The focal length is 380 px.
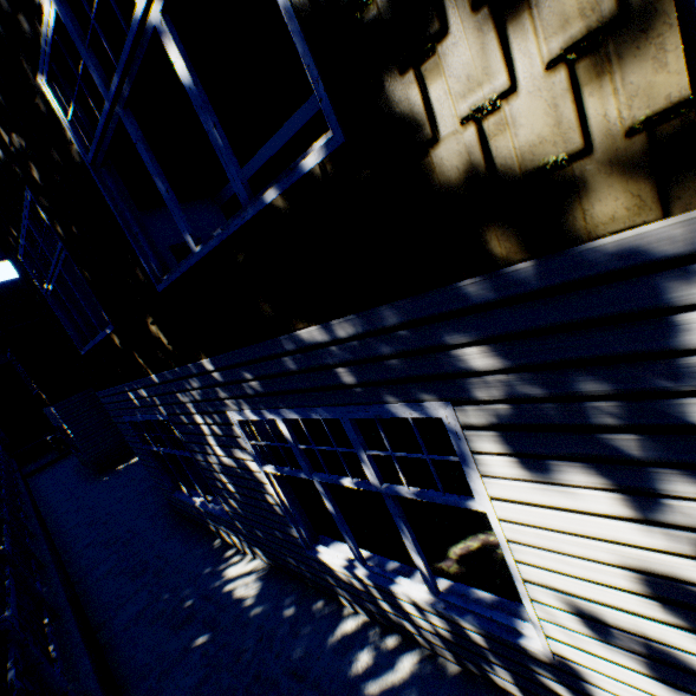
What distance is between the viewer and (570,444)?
1760 millimetres

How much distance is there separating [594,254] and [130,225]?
3.96 metres

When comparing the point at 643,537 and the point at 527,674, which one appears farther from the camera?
the point at 527,674

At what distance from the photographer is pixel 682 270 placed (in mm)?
1239

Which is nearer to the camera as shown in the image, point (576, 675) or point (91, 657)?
point (576, 675)

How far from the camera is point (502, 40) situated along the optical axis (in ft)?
4.24

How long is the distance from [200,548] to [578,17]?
28.5ft

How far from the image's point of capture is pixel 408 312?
2035 mm

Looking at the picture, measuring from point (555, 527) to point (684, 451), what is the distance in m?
0.83

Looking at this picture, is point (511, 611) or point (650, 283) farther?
point (511, 611)

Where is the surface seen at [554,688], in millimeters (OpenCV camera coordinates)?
(1520, 2504, 2659)

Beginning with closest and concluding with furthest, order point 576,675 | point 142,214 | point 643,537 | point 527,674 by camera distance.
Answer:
1. point 643,537
2. point 576,675
3. point 527,674
4. point 142,214

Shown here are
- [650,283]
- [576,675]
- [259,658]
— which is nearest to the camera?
[650,283]

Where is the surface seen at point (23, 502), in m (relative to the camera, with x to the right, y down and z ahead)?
(-10.75, 5.15, 12.57)

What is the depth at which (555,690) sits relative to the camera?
2664 millimetres

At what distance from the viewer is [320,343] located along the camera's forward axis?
263 centimetres

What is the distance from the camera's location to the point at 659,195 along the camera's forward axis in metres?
1.20

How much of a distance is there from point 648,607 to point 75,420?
19.5 meters

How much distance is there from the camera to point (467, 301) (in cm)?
179

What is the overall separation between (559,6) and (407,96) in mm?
564

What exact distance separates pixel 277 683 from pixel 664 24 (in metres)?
5.74

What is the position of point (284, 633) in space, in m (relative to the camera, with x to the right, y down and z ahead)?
(-0.80, 3.60, 4.64)

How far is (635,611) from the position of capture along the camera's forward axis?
1.93 meters
